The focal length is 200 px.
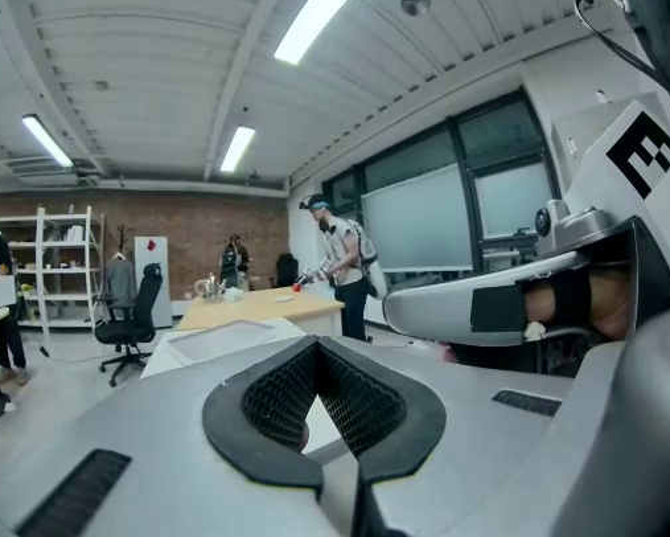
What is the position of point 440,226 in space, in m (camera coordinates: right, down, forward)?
(1.335, -0.491, 2.354)

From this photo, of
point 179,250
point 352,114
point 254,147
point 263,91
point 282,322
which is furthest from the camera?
point 179,250

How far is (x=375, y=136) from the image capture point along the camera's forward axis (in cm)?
234.4

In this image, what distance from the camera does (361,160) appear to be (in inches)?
121.00

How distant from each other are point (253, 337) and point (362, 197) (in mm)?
2946

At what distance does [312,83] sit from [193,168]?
2848 mm

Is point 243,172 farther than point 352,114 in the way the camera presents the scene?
Yes

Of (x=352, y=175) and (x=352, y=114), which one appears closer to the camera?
(x=352, y=114)

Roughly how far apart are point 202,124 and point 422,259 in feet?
11.281

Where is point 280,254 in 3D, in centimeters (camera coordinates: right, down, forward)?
(-125.6, -31.0, 453.4)

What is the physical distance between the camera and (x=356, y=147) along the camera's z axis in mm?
2622

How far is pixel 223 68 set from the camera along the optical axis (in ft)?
3.648

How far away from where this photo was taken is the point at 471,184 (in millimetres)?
1871

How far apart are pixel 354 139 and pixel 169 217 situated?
11.895 feet

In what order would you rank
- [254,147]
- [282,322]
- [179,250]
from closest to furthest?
1. [282,322]
2. [254,147]
3. [179,250]

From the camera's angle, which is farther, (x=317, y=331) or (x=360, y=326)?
(x=360, y=326)

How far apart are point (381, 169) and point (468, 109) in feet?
5.007

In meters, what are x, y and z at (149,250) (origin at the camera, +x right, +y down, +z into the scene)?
(-2.889, -0.185, 2.394)

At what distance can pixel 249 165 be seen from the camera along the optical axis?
3.284 m

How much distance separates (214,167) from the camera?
10.065 ft

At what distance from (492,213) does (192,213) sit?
4757 mm

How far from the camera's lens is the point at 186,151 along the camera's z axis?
2337mm

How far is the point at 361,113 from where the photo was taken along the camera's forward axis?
2.153m
